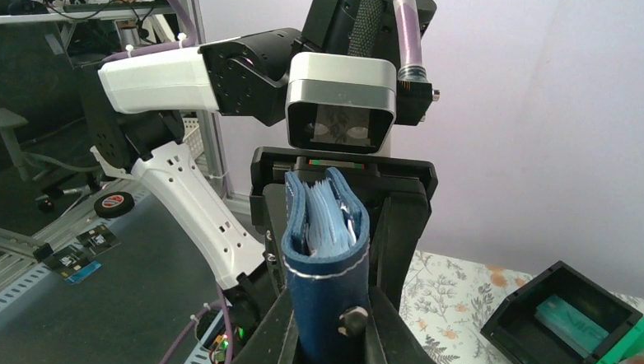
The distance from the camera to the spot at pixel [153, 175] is 42.9cm.
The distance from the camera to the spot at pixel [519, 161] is 58.3cm.
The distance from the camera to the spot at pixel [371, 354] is 6.6cm.
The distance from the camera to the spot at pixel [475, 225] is 67.6cm.
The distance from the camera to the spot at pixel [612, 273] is 63.3cm.
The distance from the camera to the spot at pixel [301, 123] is 14.1cm.
